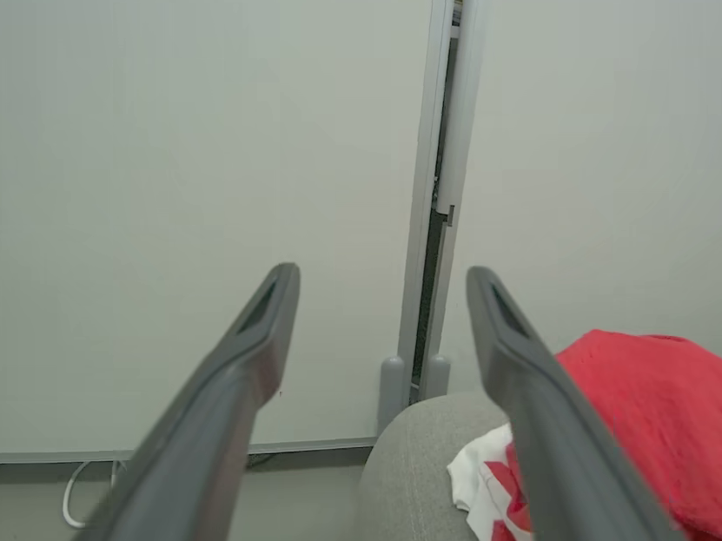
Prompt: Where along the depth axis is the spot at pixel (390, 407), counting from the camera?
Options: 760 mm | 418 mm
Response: 760 mm

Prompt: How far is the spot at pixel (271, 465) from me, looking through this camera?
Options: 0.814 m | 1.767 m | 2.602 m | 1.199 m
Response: 0.814 m

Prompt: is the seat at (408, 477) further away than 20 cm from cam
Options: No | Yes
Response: Yes

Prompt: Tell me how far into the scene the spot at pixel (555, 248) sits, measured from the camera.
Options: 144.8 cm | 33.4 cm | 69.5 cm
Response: 69.5 cm

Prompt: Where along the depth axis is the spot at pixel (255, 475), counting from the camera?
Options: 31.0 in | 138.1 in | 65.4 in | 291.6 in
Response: 31.0 in

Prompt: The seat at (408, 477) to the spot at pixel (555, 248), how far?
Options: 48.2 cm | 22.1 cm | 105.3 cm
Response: 48.2 cm

